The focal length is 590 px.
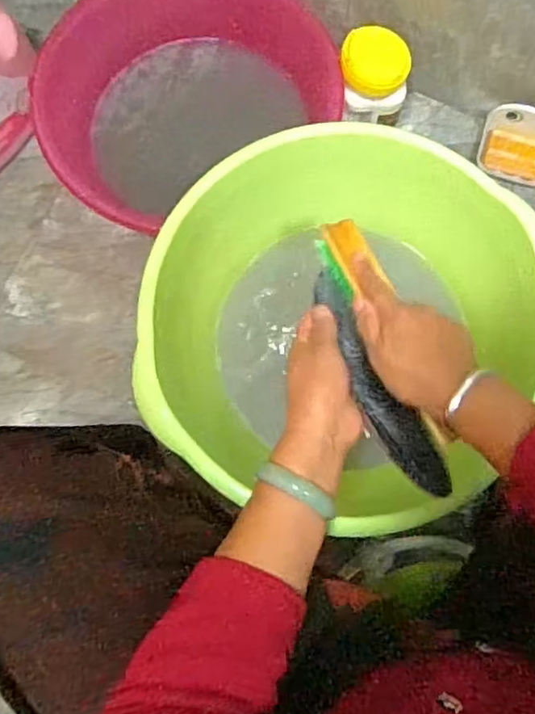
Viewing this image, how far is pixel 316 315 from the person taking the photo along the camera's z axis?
0.478m

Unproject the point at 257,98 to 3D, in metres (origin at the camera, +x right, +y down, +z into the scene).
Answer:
(-0.005, -0.379, 0.846)

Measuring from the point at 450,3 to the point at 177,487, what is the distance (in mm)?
641

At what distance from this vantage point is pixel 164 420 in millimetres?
489

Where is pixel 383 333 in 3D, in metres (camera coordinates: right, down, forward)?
(0.095, -0.021, 0.451)

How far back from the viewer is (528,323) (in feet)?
1.682

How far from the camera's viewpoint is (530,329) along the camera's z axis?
1.668 feet

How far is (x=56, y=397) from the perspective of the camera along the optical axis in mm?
800

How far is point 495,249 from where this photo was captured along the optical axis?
53.7 centimetres

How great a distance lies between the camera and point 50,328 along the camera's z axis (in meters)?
0.819

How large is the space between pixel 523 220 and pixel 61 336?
1.945 ft

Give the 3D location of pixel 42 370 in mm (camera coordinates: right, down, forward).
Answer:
(-277, 11, 806)

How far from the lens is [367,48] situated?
2.361 feet

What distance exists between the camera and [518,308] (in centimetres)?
52.4
